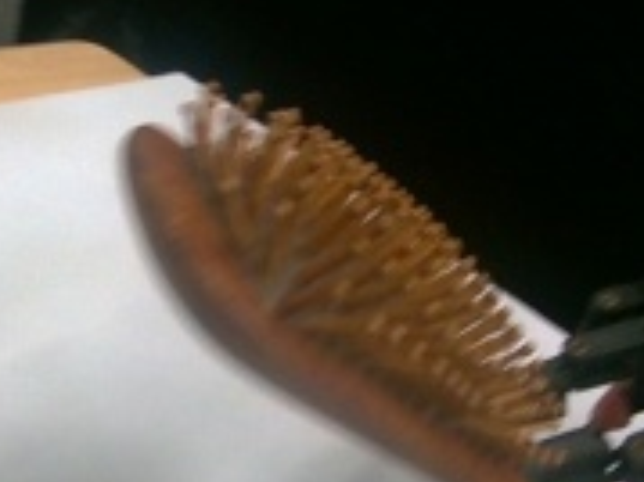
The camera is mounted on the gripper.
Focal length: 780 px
1. How far away from the viewer does the spot at pixel (x=293, y=411) sit, in cm?
37.0 cm.
2. Between the spot at pixel (x=120, y=77) and the spot at pixel (x=635, y=357), how far is it, in cm?
46.6 cm.
3. Depth of the spot at pixel (x=120, y=77) from the viewer, in cm?
61.3 cm.
4. Please report the distance between the lens and the spot at pixel (x=80, y=437). Answer in cm.
30.6 cm.
5. Need to know the nearer one: the spot at pixel (x=91, y=354) or the spot at pixel (x=437, y=149).
The spot at pixel (x=91, y=354).
